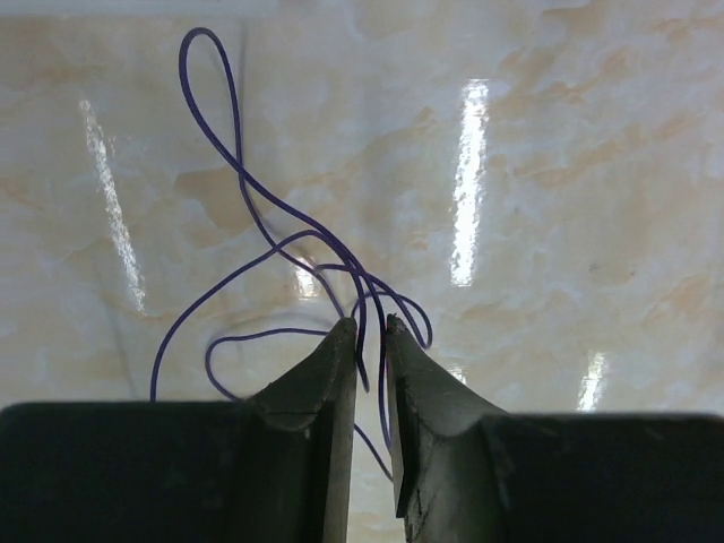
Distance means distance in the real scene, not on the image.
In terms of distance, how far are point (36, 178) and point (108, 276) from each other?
0.043m

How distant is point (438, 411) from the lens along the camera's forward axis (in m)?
0.073

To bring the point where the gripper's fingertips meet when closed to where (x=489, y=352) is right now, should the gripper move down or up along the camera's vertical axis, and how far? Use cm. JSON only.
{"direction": "down", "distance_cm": 2.1}

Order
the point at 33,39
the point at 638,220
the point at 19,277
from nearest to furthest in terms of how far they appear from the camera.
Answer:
the point at 33,39 → the point at 19,277 → the point at 638,220

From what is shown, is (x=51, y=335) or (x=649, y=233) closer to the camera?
(x=51, y=335)

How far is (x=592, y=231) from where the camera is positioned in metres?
0.205

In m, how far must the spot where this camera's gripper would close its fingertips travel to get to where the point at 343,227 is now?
0.052

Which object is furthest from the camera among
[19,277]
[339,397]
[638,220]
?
[638,220]

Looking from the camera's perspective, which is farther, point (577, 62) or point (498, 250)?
point (498, 250)

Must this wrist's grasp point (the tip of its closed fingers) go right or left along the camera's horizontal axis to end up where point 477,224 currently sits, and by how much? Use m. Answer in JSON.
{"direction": "right", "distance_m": 0.047}

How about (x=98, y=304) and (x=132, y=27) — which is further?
(x=98, y=304)

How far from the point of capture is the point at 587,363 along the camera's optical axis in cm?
23.9

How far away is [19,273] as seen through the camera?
0.551 feet

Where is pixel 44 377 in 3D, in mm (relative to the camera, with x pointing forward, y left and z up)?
(187, 139, -45)

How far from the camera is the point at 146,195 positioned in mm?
165

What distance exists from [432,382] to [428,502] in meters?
0.030

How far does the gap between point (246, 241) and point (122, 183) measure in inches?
1.92

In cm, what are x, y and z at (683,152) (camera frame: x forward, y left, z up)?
(19.6, -14.2, 5.4)

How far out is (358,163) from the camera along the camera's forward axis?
0.174 m

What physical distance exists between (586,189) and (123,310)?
0.675 feet

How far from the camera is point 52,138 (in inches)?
5.97

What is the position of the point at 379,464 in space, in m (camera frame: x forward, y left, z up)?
(0.243, -0.006, -0.106)

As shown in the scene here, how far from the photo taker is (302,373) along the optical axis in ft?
0.311

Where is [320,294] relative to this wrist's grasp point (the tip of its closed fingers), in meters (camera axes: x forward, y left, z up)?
(0.045, 0.022, 0.009)

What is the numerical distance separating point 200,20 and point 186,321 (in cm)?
11.5

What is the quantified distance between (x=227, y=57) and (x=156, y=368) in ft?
0.435

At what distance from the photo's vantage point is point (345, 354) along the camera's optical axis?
10.9cm
